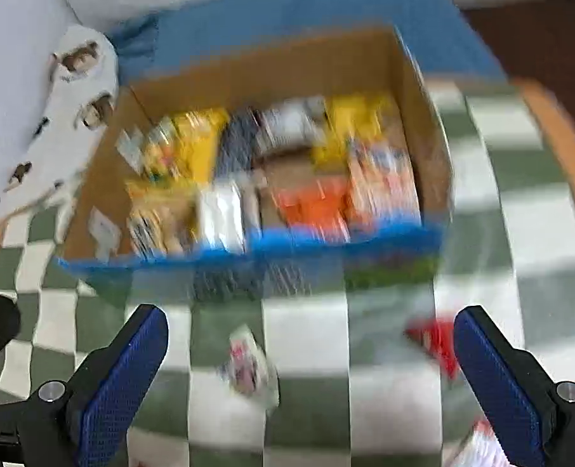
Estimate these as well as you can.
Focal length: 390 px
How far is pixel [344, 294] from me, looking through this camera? Depth: 35.0cm.
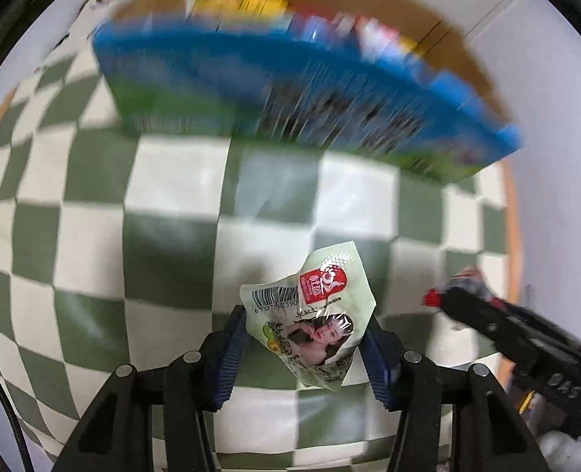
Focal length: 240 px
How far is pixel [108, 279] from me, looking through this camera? Depth: 16.4cm.
